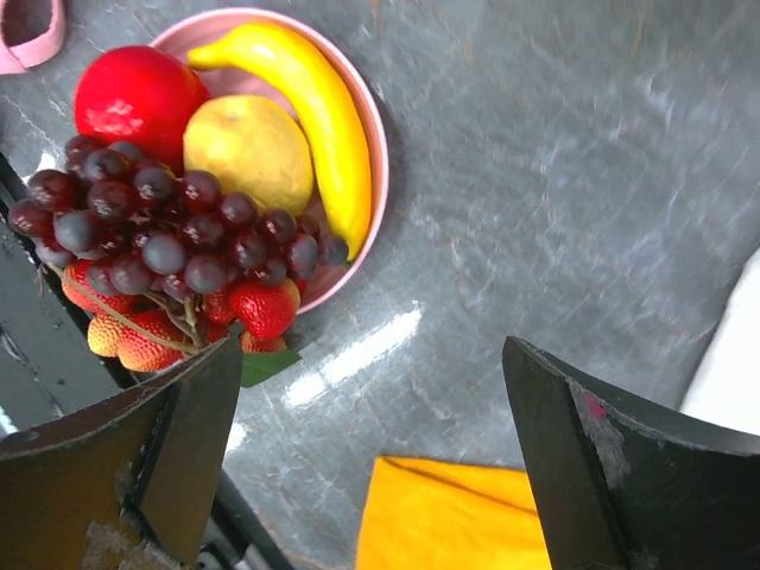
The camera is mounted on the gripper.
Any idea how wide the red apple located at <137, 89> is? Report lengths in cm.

6.5

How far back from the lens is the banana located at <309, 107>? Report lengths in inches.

10.7

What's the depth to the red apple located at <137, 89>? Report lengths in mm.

258

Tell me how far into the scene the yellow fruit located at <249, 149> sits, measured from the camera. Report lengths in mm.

249

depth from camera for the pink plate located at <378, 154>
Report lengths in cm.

28.4

